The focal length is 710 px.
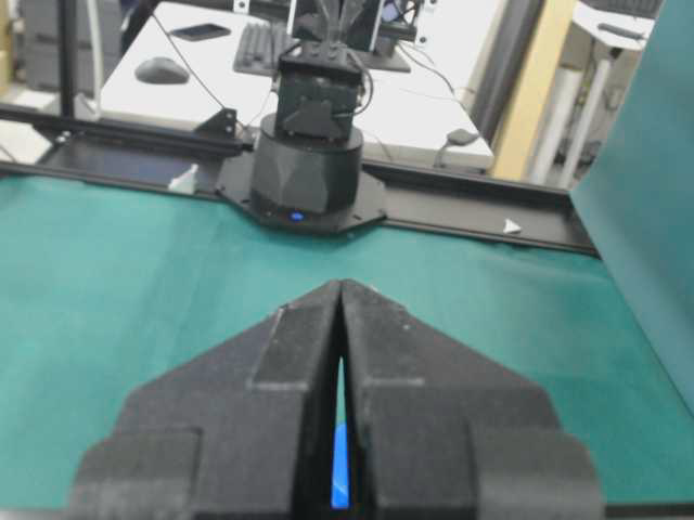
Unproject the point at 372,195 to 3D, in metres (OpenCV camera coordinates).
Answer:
(0.033, -0.081, 0.778)

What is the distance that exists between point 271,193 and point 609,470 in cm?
41.1

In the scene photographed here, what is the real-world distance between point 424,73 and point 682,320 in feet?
2.91

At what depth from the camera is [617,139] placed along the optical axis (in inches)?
28.12

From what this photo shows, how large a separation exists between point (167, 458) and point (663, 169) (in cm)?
64.1

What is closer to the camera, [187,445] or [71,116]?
[187,445]

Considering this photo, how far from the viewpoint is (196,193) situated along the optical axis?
2.431 ft

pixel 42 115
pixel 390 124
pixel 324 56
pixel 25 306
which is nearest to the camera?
pixel 25 306

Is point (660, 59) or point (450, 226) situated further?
point (450, 226)

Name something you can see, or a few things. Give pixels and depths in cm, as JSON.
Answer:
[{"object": "arm bases", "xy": [309, 163], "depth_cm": 70.0}]

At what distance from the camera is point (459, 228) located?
2.543 ft

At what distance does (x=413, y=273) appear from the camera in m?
0.69

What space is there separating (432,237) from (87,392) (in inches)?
15.96

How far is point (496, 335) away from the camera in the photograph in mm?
625

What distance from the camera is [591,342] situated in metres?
0.64

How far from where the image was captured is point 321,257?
0.68m

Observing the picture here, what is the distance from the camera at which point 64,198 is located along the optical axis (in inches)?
27.10

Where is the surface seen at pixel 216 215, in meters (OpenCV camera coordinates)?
(-0.128, -0.055, 0.715)
